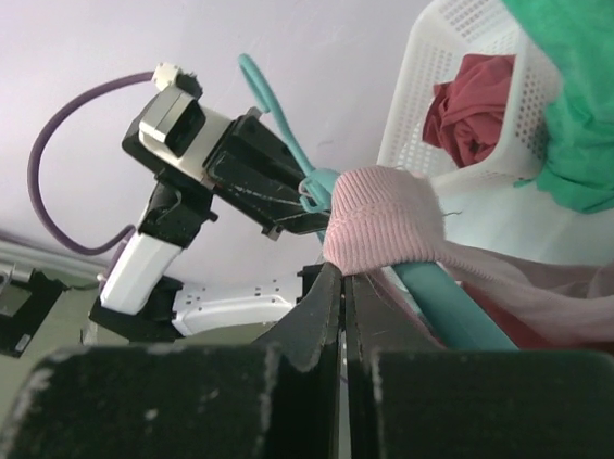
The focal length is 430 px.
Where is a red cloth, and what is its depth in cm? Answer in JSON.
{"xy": [463, 124], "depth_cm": 52.9}
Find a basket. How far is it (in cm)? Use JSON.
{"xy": [467, 20], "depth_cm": 67.4}
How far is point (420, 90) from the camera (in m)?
0.69
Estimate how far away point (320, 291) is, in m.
0.11
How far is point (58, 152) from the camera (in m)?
0.74
